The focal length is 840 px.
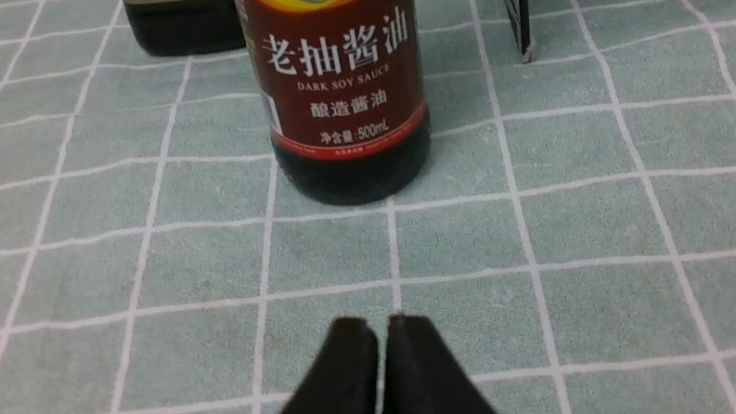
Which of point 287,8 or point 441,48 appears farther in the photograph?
point 441,48

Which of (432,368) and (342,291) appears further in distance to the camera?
(342,291)

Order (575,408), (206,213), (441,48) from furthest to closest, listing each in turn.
(441,48) > (206,213) > (575,408)

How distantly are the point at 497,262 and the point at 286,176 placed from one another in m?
0.098

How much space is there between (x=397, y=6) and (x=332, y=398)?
20.8 cm

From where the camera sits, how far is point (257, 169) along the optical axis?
35.1 centimetres

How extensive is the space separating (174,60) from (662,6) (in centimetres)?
23.8

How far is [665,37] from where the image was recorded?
0.378 m

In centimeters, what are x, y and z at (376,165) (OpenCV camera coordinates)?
(0.3, -1.6, 31.3)

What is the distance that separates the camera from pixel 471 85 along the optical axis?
1.221 ft

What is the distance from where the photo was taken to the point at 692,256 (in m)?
0.289

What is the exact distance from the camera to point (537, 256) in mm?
298

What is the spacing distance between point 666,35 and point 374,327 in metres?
0.203

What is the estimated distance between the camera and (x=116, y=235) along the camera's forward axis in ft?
1.093

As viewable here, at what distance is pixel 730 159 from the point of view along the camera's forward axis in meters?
0.320

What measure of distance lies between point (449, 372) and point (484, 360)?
0.582ft

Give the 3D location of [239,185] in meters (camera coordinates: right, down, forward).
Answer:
(-0.053, -0.009, 0.345)

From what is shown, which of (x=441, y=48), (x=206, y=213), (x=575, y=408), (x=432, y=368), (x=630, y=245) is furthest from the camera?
(x=441, y=48)

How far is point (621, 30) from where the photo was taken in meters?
0.386

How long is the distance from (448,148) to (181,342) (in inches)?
5.17

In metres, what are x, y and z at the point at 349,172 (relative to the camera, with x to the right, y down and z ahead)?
(-0.007, -0.013, 0.313)

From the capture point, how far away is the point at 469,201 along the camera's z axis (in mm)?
321

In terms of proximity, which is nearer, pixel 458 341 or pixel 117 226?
pixel 458 341
